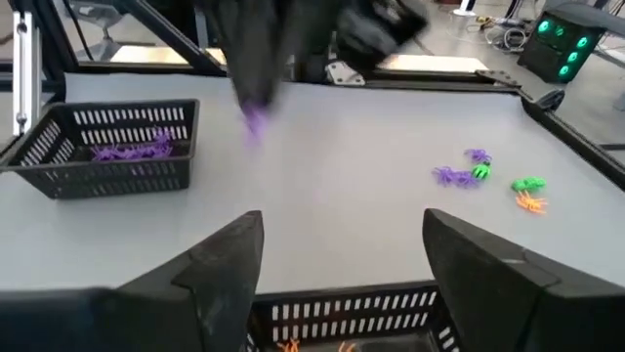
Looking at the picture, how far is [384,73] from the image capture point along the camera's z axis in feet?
1.868

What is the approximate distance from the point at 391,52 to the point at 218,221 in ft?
0.702

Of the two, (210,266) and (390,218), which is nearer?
(210,266)

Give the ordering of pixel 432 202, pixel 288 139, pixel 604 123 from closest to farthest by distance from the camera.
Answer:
pixel 432 202 → pixel 288 139 → pixel 604 123

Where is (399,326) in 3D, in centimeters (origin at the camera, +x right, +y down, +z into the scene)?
(6.5, 11.3, 23.5)

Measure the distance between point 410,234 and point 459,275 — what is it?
241mm

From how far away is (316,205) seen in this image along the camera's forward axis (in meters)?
0.333

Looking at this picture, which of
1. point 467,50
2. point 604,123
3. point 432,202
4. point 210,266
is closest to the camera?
point 210,266

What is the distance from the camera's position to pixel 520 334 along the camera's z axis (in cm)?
6.4

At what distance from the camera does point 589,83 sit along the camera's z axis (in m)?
2.782

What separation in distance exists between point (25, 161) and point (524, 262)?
0.364 m

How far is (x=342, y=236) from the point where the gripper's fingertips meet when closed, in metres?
0.202

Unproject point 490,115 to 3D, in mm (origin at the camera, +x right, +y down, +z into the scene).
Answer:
(287, -93, 510)

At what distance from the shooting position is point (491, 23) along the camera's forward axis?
3.578 meters

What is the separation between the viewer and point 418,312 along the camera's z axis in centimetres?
22.9

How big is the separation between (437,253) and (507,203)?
1.065 feet

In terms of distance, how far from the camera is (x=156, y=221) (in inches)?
11.82

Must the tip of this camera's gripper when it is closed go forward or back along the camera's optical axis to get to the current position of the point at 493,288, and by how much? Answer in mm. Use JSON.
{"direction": "back", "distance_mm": 38}

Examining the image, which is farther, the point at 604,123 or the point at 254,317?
the point at 604,123

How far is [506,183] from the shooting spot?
1.274 ft

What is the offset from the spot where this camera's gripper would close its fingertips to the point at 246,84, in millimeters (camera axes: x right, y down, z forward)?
(-41, -59, 36)

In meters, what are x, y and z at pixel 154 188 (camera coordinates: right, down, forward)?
(-0.160, 0.015, 0.320)

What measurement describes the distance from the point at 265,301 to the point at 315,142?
0.252 metres

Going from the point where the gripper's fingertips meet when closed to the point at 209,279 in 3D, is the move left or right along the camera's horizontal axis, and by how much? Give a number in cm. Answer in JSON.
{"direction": "left", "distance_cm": 3.1}

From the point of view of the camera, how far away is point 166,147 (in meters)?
0.367

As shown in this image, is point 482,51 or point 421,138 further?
point 482,51
